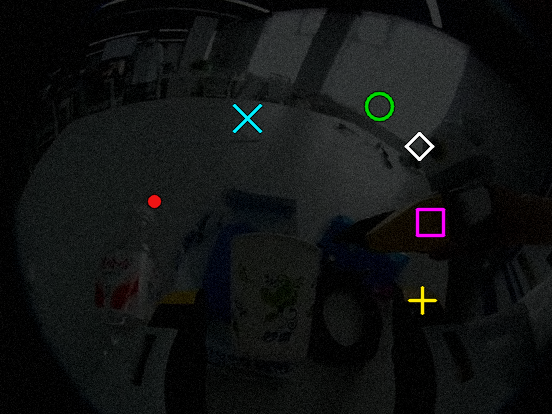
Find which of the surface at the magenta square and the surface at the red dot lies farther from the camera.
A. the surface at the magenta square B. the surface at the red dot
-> B
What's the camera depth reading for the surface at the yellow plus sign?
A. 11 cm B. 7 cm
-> B
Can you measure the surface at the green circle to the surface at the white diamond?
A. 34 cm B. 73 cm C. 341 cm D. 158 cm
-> B
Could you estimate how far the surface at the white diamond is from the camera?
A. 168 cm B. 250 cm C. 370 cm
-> A
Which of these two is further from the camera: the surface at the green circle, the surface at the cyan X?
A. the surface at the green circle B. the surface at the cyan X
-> A
